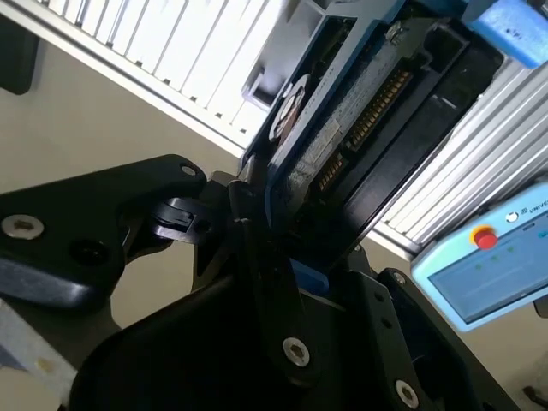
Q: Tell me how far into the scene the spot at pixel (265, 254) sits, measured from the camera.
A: 9.1 cm
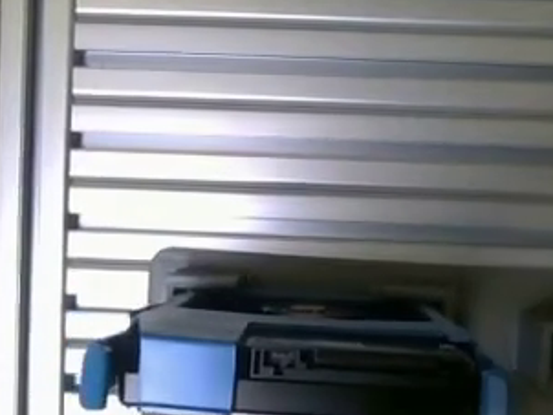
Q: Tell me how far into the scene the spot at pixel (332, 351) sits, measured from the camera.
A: 19.9 cm
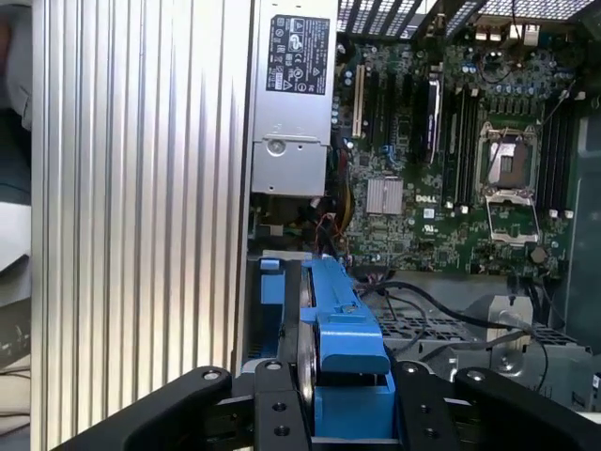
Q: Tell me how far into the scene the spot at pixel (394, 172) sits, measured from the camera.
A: 47.4 cm
